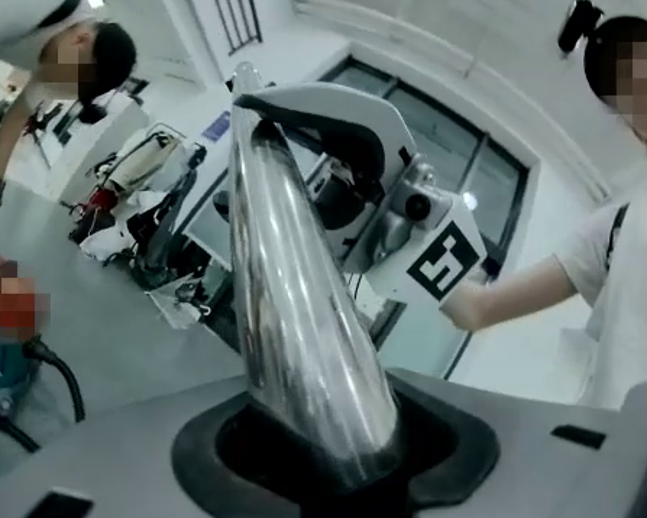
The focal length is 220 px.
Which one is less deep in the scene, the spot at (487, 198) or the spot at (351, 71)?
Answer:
spot at (487, 198)
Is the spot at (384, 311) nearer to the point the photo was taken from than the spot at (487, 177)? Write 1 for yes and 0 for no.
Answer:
1
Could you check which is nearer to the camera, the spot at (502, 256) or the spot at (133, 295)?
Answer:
spot at (133, 295)
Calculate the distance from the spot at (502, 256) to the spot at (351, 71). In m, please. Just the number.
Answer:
3.83
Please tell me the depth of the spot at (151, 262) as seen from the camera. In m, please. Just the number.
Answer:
1.95
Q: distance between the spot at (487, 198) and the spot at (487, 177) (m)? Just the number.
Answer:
0.39
